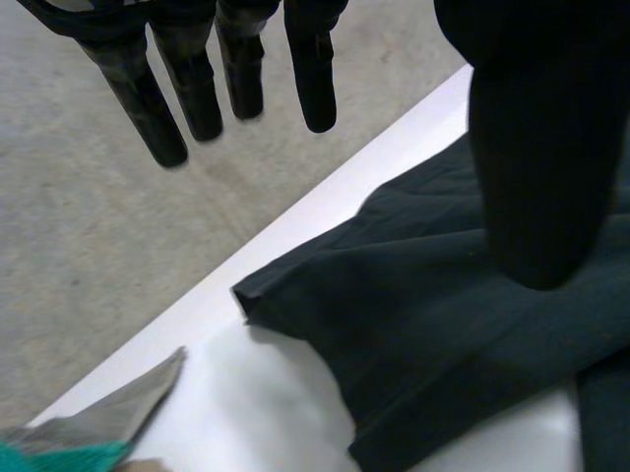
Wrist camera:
Q: In this picture, how far from the camera is the spot at 66,43? Answer in a sentence.
A: The image puts the spot at 66,43 at a depth of 0.423 metres.
Q: So how far away from us is the spot at 32,27 in this picture? Answer in a sentence.
A: In camera coordinates, the spot at 32,27 has a depth of 0.405 metres.
Q: What distance separates the spot at 362,184 from the spot at 32,27? Answer in a sentence.
A: From the spot at 362,184 to the spot at 32,27 it is 0.404 metres.
Q: Compute the depth of the spot at 362,184 in camera coordinates. Answer in a sentence.
A: In this image, the depth of the spot at 362,184 is roughly 0.508 metres.
